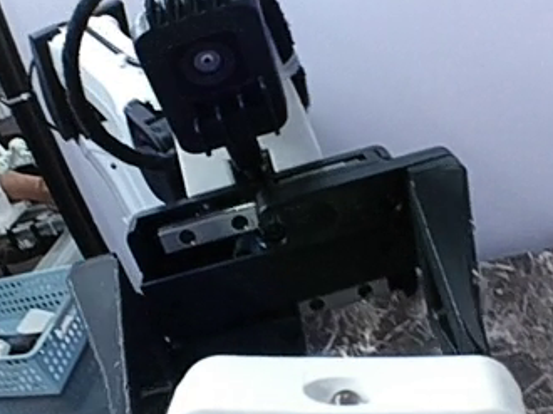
1. Which has more distance from the camera: pixel [401, 409] or pixel [357, 247]?
pixel [357, 247]
2. how far away is pixel [325, 81] from the camera in this shot
Round it.
around 26 in
3. Estimate the camera's range to pixel [538, 262]. Round it.
around 26 in
4. depth of pixel [324, 220]
Round it.
around 8 in
